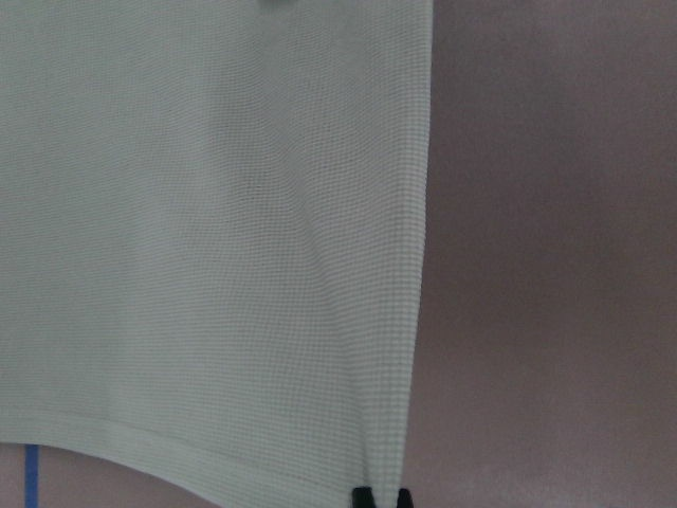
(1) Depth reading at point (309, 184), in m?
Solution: 0.230
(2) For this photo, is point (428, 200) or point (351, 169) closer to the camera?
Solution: point (351, 169)
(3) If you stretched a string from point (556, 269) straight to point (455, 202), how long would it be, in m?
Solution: 0.059
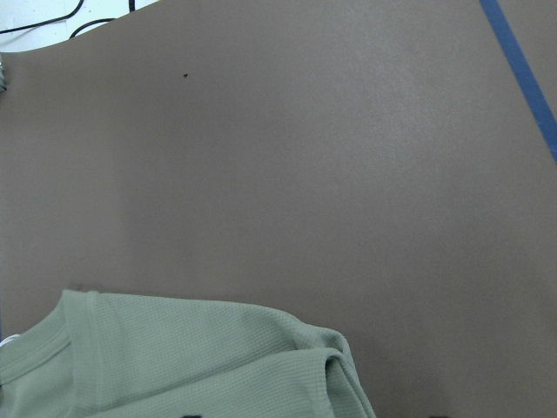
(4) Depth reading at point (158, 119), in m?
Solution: 0.306
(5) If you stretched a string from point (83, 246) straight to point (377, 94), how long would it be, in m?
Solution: 0.235
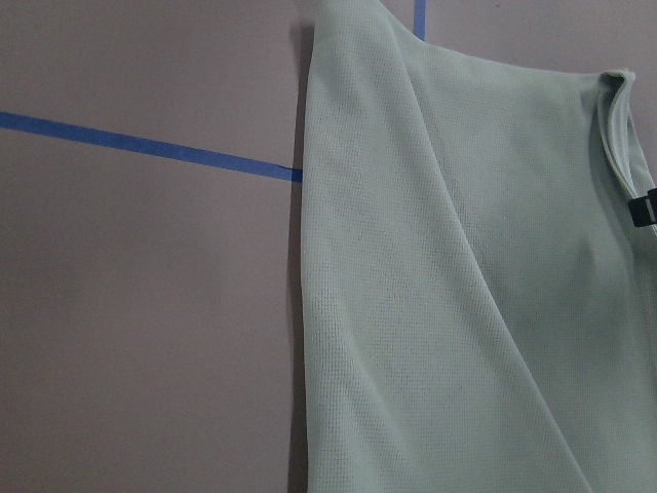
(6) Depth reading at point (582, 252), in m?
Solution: 0.382
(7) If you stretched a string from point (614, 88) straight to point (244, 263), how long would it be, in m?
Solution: 0.365
